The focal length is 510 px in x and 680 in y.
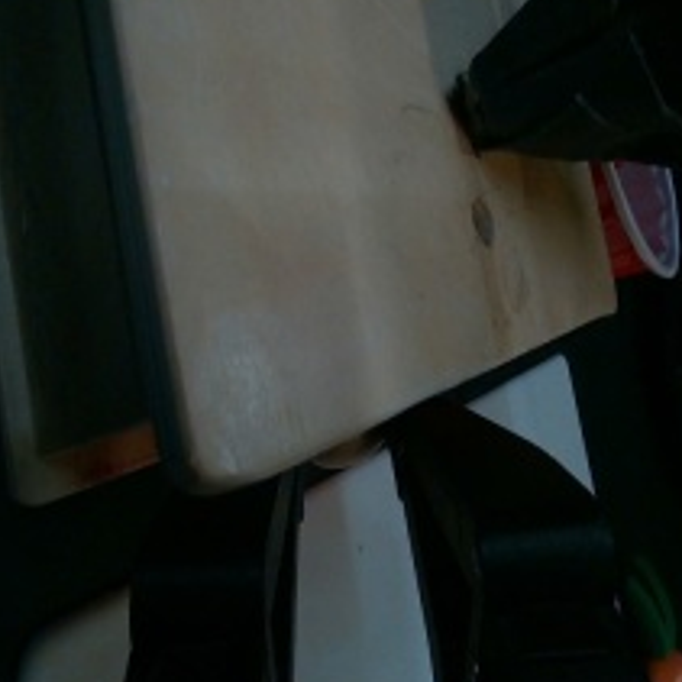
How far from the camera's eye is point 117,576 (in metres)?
0.144

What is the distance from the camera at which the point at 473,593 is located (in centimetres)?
7.6

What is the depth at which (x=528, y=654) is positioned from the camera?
7.0 centimetres

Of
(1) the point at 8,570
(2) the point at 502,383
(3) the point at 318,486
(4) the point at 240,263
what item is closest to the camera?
(4) the point at 240,263

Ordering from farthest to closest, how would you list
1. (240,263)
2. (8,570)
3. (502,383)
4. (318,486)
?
(502,383) → (318,486) → (8,570) → (240,263)

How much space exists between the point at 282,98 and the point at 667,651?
392mm

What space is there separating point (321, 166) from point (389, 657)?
0.166 metres

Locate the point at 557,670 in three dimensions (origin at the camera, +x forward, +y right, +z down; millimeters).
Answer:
(69, 29, 33)

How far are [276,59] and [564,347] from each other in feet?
1.019

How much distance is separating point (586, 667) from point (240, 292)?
0.060m

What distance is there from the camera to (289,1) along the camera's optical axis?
80 millimetres

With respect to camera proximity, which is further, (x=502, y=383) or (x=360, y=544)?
(x=502, y=383)

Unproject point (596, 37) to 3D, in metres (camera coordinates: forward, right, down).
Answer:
(0.092, 0.047, -0.042)

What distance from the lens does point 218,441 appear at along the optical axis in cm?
6.5

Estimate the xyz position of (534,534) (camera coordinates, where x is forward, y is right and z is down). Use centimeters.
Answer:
(7.4, 2.8, 2.1)

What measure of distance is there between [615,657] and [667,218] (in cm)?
18.7

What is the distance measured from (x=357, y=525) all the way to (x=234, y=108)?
0.496 ft

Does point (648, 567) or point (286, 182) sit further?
point (648, 567)

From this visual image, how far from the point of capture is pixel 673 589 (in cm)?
40.3

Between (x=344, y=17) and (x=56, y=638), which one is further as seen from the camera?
(x=56, y=638)

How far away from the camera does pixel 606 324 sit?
1.291 ft

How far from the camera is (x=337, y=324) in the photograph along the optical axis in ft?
0.258

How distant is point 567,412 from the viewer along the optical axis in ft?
1.058
